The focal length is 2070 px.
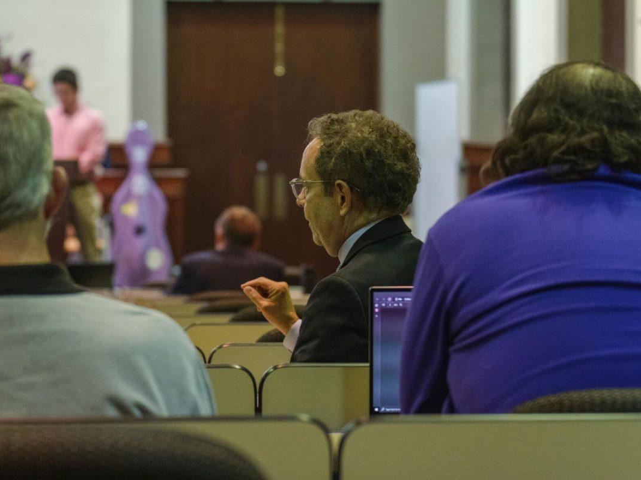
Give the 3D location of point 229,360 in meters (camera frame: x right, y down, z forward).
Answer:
(-0.18, 0.24, 4.13)

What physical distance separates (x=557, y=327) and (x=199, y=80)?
18.0 meters

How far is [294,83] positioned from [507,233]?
1801 centimetres

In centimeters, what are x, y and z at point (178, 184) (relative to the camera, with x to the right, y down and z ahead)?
(-125, -49, 1818)

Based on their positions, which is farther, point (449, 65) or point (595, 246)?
point (449, 65)

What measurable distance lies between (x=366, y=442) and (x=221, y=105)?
18584 mm

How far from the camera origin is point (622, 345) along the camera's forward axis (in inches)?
115

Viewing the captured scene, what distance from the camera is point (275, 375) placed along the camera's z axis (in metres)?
3.47

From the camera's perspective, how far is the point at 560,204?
3.12 m

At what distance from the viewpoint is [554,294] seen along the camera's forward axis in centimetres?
299

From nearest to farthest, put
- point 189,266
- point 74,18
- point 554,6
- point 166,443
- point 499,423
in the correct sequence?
point 166,443 < point 499,423 < point 189,266 < point 554,6 < point 74,18

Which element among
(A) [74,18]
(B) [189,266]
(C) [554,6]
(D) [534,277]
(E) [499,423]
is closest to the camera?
(E) [499,423]

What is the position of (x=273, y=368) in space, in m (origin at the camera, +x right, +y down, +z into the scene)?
(-0.08, 0.22, 3.49)

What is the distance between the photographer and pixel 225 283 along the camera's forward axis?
1136 cm

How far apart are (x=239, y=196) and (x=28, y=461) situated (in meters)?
19.1

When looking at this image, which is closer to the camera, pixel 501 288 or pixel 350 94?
pixel 501 288

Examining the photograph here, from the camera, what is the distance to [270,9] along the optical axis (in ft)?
68.1

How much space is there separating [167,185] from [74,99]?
7.10 feet

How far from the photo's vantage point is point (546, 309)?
298 centimetres

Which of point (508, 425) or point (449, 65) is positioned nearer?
point (508, 425)

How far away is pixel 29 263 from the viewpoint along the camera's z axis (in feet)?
8.42

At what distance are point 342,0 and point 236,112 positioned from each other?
156cm

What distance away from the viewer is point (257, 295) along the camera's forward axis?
14.0 ft
